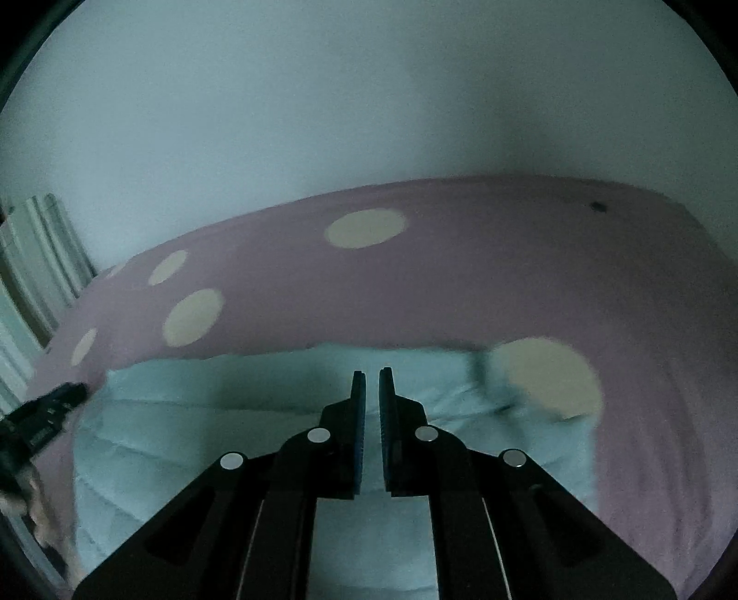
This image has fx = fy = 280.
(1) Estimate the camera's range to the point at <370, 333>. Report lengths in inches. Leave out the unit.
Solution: 9.0
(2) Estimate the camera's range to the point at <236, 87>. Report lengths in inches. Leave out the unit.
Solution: 12.7
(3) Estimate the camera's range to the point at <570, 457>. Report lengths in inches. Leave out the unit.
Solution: 4.5
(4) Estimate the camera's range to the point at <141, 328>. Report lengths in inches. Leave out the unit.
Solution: 11.9
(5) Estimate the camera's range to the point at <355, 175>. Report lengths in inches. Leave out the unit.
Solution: 16.9
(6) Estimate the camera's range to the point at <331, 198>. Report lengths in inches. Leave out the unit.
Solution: 16.9
